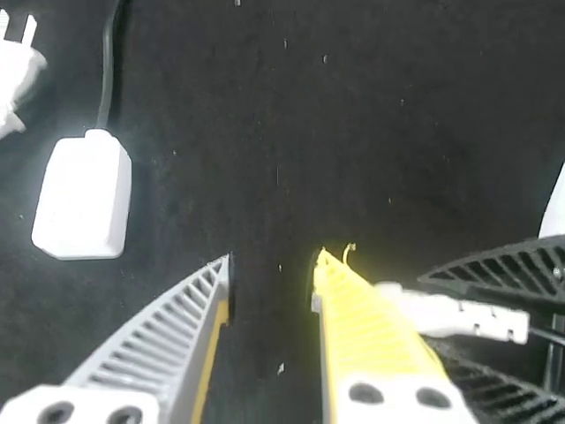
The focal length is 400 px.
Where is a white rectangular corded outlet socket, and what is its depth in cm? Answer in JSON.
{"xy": [84, 195], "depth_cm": 15.3}
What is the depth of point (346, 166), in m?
0.180
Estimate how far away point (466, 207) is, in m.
0.175
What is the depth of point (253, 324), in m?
0.157
